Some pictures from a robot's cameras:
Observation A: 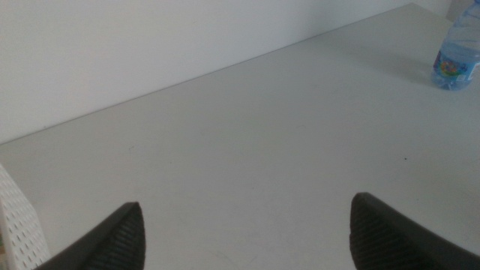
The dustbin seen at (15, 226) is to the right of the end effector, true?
No.
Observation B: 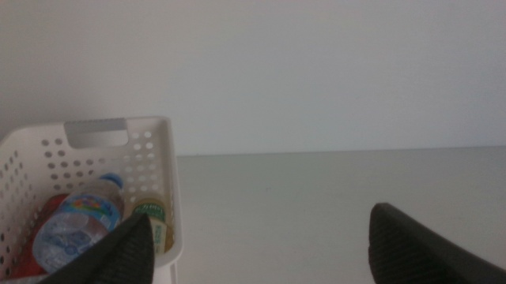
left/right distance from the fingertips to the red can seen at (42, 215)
26.4cm to the left.
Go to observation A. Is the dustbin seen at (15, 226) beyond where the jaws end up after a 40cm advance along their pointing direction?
No.
